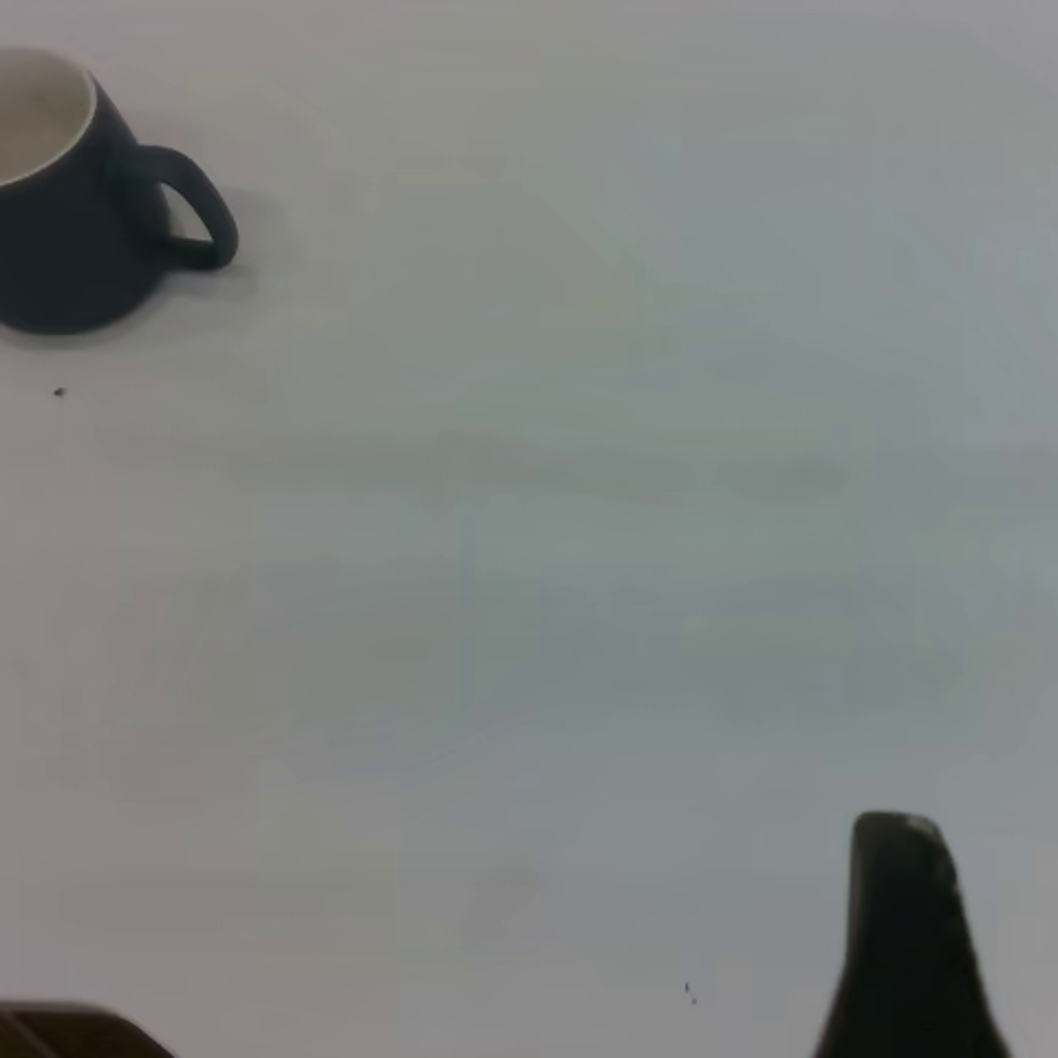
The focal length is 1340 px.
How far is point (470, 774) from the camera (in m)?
0.48
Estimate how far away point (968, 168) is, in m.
0.61
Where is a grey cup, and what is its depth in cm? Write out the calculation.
Location: (54, 210)
Opposite edges: (106, 95), (106, 325)
Apparent size = 325 - 95 = 230 px
Actual size ~ 9.6 cm
Depth = focal length * actual size / apparent size = 1340 * 9.6 / 230 = 55.9 cm
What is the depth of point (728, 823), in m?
0.47
